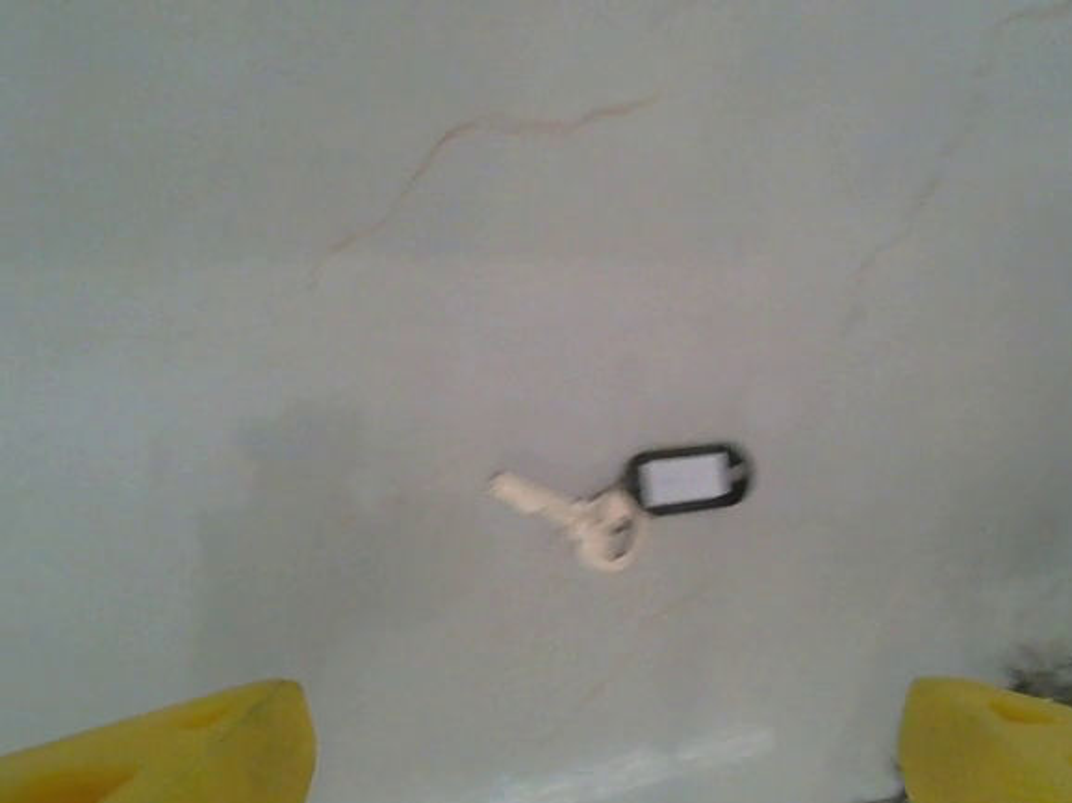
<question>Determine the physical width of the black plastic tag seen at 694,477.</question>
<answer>About 21 millimetres.</answer>
